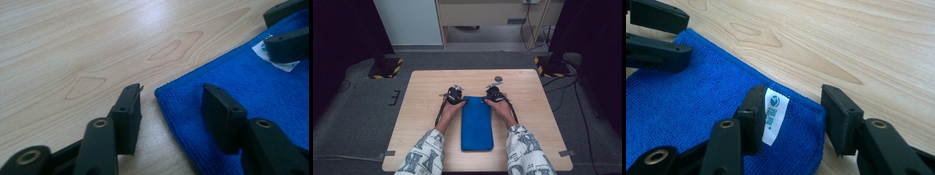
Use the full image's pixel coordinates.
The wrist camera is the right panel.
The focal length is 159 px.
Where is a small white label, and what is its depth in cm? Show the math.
Pixel: (773, 117)
Edge pixels: (763, 141), (778, 92)
Apparent size = sqrt((778 - 763)^2 + (141 - 92)^2) = 51 px
Real size ≈ 2.9 cm
Depth = focal length * real size / apparent size = 159 * 2.9 / 51 = 9.0 cm
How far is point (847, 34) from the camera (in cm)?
13.9
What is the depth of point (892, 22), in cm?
14.1
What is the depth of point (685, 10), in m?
0.173
